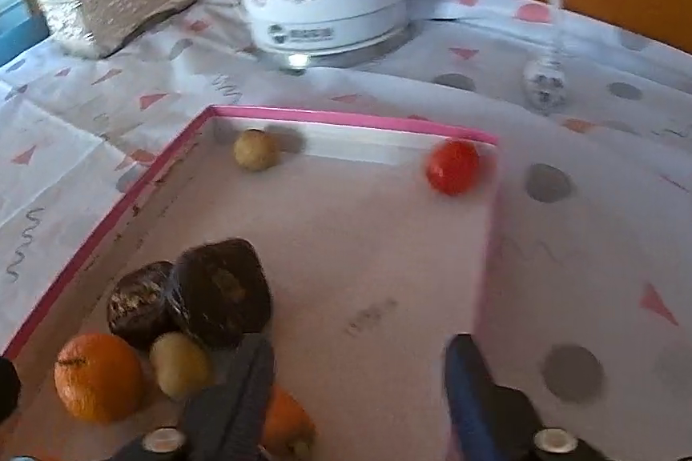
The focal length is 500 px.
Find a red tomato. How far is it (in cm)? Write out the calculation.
Pixel: (455, 163)
Endpoints: (448, 195), (456, 140)
Size in the image = √((456 − 448)² + (195 − 140)²) = 56 px
True size ≈ 3.0 cm
Depth = focal length × true size / size in the image = 500 × 3.0 / 56 = 26.8 cm
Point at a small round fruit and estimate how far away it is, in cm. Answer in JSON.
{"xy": [98, 383], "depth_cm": 16.2}
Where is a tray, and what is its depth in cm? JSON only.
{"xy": [375, 264], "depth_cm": 23.6}
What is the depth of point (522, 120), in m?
0.293
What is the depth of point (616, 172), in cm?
26.5
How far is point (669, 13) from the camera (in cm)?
34.5
